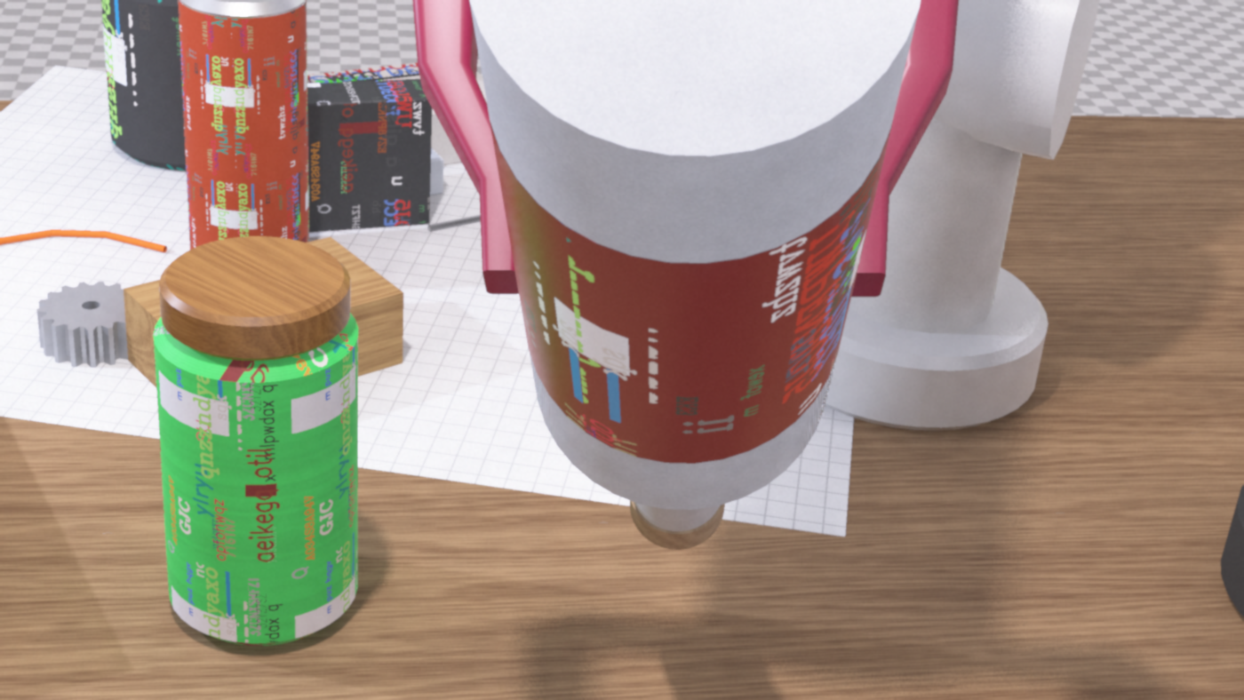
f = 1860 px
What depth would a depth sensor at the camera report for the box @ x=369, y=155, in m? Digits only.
0.874

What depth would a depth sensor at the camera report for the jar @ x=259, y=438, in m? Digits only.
0.571

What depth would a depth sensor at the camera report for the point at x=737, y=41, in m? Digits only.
0.301

